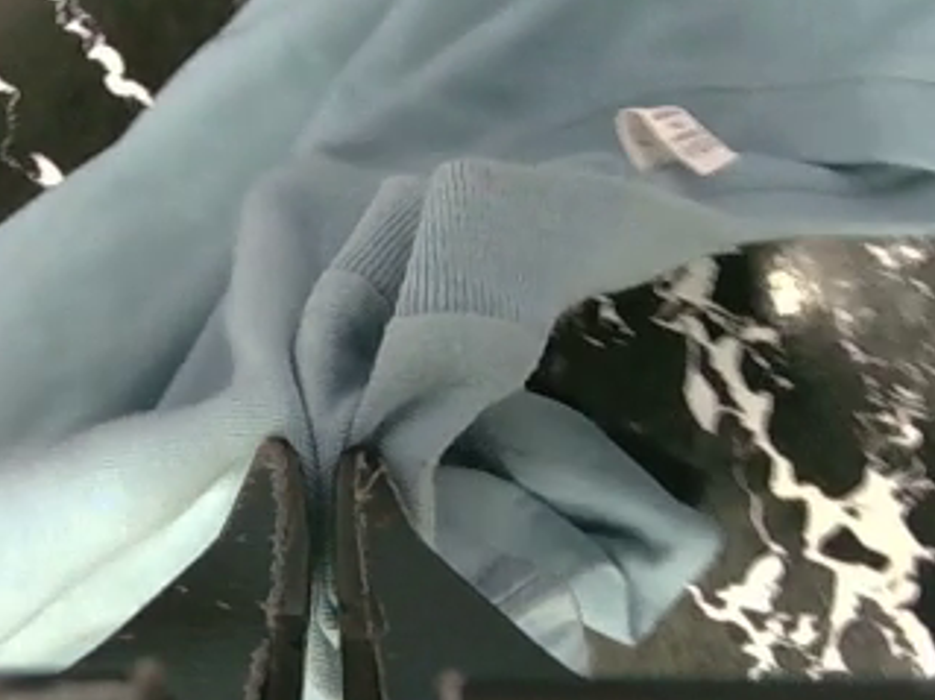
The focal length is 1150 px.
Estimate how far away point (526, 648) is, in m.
0.087
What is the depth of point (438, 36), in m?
0.268
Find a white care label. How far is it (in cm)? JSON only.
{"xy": [655, 133], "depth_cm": 26.3}
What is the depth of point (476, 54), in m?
0.265
